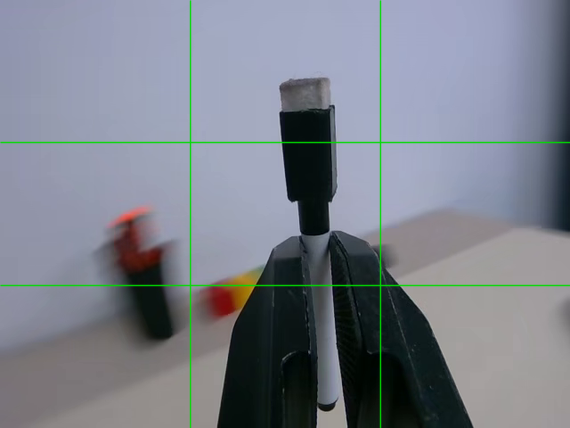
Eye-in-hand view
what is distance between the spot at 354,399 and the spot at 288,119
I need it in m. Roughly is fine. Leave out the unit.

0.06

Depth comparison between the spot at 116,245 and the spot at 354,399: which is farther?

spot at 116,245

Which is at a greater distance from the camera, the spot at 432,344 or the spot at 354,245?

spot at 354,245

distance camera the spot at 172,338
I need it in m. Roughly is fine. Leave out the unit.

0.50

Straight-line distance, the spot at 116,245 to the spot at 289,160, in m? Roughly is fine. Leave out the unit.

0.42

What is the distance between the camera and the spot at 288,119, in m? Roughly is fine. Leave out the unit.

0.09

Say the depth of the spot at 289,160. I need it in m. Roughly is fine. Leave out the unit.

0.09

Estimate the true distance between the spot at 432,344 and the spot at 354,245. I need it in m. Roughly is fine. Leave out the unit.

0.03

